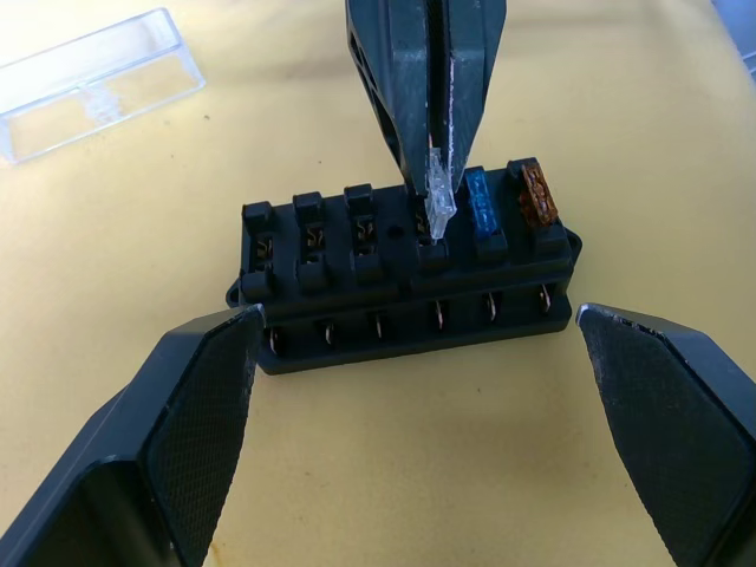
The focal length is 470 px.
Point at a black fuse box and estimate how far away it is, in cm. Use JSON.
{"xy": [347, 272], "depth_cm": 12.5}
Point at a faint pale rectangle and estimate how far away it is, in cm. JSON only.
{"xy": [139, 82], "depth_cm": 22.8}
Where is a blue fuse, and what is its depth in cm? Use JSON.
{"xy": [484, 213], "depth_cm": 12.2}
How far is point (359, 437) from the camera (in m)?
0.130
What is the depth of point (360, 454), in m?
0.128
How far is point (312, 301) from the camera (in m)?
0.122
